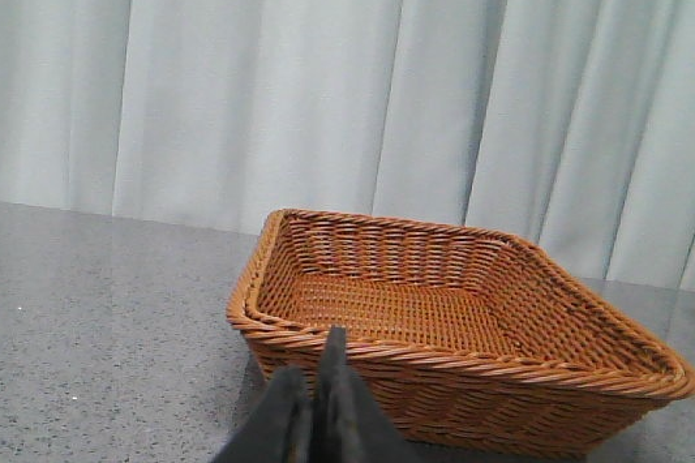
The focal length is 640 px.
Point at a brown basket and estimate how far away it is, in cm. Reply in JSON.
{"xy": [451, 329], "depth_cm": 49.7}
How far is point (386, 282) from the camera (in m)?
0.606
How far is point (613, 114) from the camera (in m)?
0.758
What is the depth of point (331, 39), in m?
0.726
